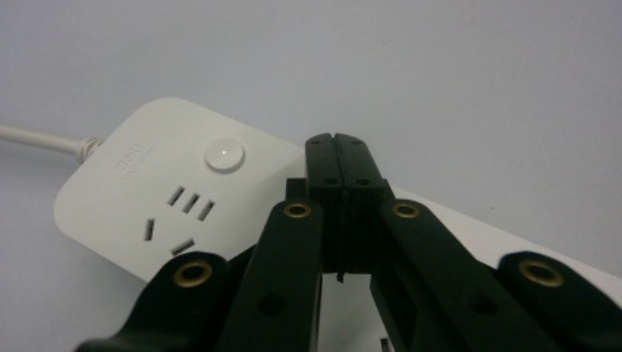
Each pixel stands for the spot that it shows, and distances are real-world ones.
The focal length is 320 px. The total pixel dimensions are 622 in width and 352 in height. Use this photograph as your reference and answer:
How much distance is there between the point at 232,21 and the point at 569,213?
227 mm

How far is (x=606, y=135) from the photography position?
173mm

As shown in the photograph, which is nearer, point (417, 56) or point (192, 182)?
point (192, 182)

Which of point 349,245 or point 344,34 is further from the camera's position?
point 344,34

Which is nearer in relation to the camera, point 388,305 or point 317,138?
point 388,305

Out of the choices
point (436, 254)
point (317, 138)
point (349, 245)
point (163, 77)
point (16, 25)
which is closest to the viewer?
point (436, 254)

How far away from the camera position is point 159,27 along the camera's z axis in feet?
0.702

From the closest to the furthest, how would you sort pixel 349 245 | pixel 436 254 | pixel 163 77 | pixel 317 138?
1. pixel 436 254
2. pixel 349 245
3. pixel 317 138
4. pixel 163 77

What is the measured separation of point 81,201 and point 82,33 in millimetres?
160

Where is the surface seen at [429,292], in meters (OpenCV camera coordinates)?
(0.020, 0.020, 0.054)

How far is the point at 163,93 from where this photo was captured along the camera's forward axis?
0.182 m

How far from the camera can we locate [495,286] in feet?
0.176

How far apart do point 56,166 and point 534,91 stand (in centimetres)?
26.6

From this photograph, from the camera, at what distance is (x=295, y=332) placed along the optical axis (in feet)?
0.151

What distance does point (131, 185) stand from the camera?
11.4 cm

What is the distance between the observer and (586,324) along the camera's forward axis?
4.8cm

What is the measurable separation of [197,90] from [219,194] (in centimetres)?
9.6

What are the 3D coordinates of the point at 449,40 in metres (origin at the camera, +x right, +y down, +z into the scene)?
(0.095, -0.091, 0.213)

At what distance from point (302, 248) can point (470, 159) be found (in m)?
0.132

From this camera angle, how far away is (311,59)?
0.200 meters

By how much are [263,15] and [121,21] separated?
0.097 meters

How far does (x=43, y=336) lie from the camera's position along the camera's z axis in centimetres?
11.7

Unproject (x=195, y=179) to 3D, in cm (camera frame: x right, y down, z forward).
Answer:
(-4.2, 0.2, 11.7)
